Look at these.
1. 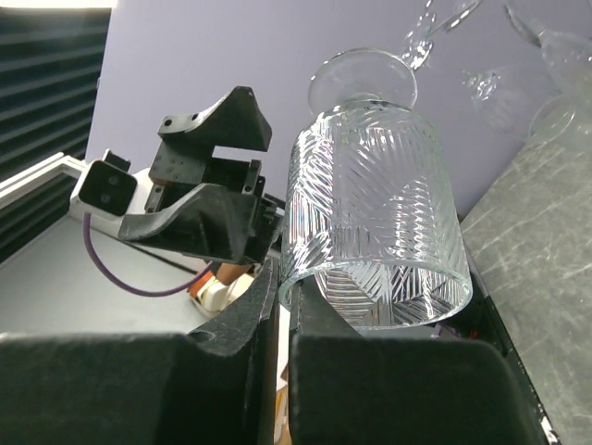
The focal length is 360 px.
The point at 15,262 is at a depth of 298.7 centimetres.
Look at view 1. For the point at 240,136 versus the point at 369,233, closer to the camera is the point at 369,233.
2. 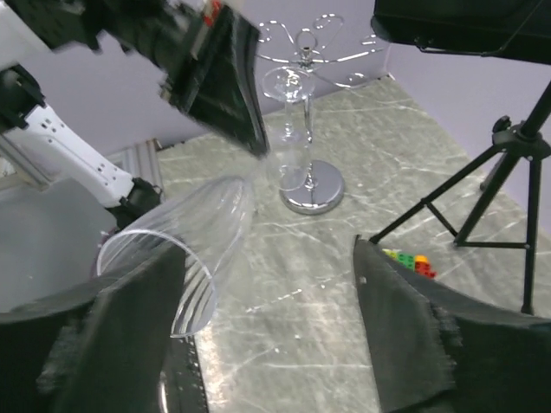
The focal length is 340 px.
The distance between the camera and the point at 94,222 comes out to 79.5 centimetres.
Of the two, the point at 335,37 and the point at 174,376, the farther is the point at 335,37.
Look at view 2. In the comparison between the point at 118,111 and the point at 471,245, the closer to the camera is the point at 471,245.
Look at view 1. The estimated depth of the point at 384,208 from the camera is 11.4 centimetres.
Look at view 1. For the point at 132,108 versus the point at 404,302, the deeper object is the point at 132,108.
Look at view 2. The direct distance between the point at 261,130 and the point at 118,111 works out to 67.1 centimetres.
